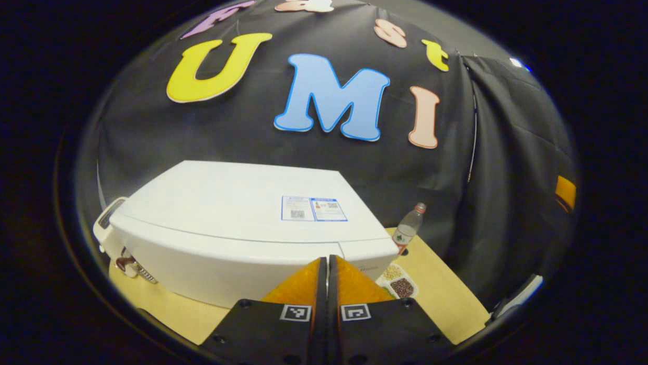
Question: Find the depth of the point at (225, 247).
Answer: Roughly 13.2 cm from the viewpoint.

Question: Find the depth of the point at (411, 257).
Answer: Roughly 47.7 cm from the viewpoint.

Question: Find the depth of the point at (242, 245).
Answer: Roughly 14.1 cm from the viewpoint.

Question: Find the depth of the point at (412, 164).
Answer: Roughly 60.1 cm from the viewpoint.

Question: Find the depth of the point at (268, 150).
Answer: Roughly 46.8 cm from the viewpoint.

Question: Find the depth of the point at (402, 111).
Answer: Roughly 51.8 cm from the viewpoint.

